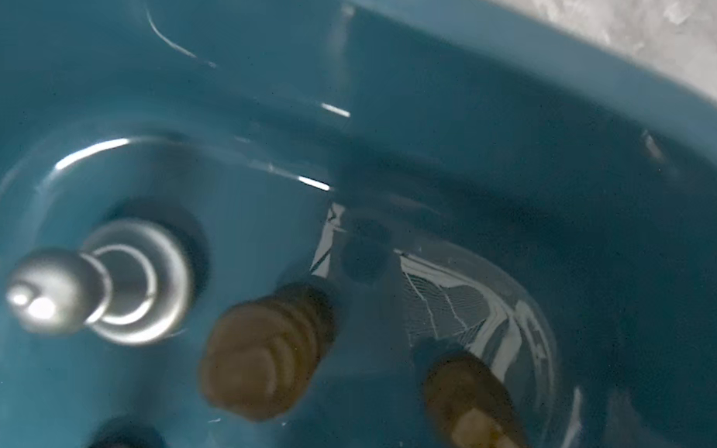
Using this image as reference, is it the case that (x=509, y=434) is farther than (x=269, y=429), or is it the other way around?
(x=269, y=429)

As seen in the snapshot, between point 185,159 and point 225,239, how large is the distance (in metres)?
0.018

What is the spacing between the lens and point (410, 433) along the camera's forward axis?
0.116 meters

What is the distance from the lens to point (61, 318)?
0.269 ft

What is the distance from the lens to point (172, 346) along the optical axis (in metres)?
0.118

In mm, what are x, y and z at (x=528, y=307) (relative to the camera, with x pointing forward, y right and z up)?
(116, 39, -18)

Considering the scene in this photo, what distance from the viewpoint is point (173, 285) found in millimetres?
108

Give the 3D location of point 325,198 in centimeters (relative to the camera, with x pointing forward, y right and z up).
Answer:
(11.9, -0.7, 0.5)

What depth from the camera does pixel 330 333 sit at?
0.371ft

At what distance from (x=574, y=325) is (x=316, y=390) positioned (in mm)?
61

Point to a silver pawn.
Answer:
(121, 286)

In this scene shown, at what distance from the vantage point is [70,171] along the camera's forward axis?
120 millimetres

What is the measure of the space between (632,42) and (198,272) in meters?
0.114

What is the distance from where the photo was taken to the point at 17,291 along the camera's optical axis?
80mm

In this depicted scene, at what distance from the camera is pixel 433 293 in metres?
0.118

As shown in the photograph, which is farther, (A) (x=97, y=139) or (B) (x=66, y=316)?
(A) (x=97, y=139)

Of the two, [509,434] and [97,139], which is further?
[97,139]

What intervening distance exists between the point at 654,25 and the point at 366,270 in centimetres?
8.8
